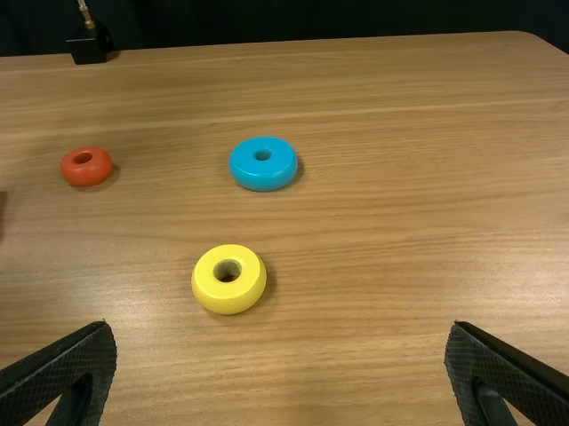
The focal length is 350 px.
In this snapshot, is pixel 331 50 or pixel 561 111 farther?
pixel 331 50

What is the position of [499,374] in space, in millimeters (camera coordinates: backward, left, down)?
(-72, -46, 34)

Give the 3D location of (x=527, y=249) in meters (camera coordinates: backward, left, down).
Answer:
(-0.256, -0.187, 0.027)

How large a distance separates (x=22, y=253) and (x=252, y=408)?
8.44 inches

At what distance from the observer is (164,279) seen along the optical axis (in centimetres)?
24.6

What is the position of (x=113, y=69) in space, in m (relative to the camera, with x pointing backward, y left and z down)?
(-0.499, 0.241, -0.212)

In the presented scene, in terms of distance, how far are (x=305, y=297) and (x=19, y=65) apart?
574 millimetres

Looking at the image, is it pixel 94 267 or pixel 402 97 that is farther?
pixel 402 97

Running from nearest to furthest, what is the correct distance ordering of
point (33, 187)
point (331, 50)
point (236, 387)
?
point (236, 387), point (33, 187), point (331, 50)

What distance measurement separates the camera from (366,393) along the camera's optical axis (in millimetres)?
190

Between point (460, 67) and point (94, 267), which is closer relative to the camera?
point (94, 267)

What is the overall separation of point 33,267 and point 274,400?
20.3cm

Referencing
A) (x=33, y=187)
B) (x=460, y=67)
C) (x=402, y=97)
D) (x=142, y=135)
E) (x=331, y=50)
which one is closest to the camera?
(x=33, y=187)

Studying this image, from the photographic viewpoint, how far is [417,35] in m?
0.569

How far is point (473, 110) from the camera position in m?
0.398

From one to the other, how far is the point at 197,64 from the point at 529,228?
456mm

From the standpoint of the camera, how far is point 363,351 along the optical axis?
0.206 m

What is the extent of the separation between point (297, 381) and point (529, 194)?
258mm

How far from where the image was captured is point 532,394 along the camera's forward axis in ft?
0.206

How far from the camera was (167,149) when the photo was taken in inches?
14.03

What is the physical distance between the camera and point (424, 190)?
305 mm

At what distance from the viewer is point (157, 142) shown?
366mm

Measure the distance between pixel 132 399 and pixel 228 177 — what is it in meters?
0.195
